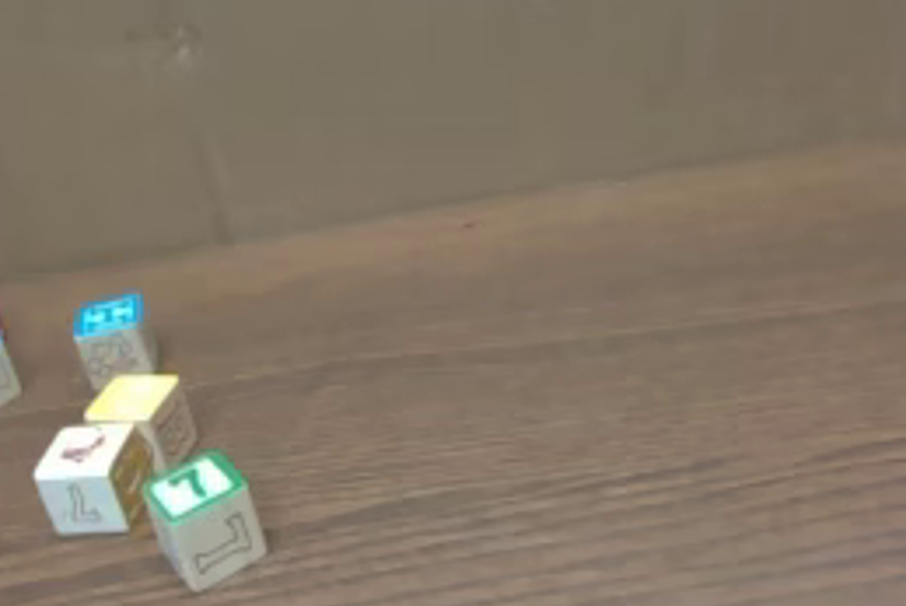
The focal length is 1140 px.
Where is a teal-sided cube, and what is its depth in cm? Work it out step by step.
Pixel: (197, 499)
Opposite edges: (179, 466), (232, 573)
Apparent size = √((232 − 179)² + (573 − 466)²) = 119 px
Physical size ≈ 4.1 cm
Depth = focal length × physical size / apparent size = 1140 × 4.1 / 119 = 39.3 cm
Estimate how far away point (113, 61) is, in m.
0.616
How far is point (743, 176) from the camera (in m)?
0.597
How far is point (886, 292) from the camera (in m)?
0.469
